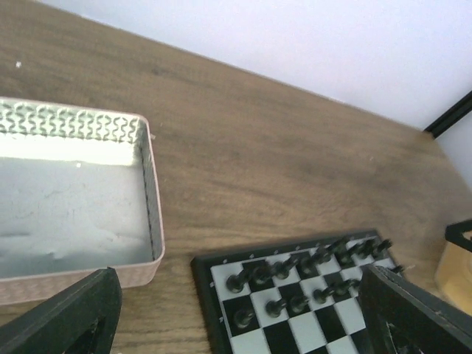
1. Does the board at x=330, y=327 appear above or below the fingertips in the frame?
below
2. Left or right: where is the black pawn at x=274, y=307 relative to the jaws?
right
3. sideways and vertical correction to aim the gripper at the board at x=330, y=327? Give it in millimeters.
right: 92, down: 187
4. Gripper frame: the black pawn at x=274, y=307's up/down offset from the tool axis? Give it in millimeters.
down: 154
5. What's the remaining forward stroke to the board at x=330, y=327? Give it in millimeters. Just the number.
129
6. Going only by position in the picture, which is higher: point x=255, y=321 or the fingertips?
the fingertips
